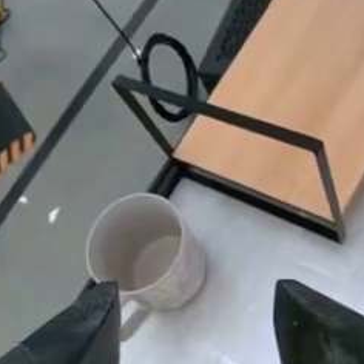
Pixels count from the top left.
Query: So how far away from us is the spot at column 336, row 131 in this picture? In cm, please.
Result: 50.1
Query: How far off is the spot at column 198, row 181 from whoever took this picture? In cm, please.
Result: 59.1
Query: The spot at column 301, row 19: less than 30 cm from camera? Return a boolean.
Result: false
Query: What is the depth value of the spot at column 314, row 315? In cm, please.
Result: 8.6
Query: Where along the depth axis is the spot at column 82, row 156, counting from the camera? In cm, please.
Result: 185.0
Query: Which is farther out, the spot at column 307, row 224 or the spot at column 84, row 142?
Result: spot at column 84, row 142
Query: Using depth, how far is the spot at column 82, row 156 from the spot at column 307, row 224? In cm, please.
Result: 142.9
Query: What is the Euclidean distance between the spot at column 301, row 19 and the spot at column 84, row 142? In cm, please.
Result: 139.4
